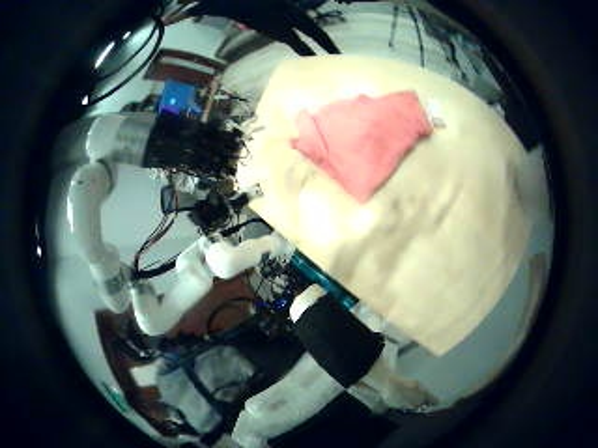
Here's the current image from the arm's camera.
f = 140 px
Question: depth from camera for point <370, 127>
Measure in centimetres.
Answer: 29.4 cm

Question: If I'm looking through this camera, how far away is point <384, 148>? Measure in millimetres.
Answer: 286 mm

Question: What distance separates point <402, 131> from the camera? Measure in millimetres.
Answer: 248 mm

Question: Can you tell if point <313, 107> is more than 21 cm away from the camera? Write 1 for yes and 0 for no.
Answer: 1

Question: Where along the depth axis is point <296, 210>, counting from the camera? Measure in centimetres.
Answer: 50.5 cm

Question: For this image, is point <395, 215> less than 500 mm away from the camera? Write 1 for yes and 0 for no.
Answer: 1

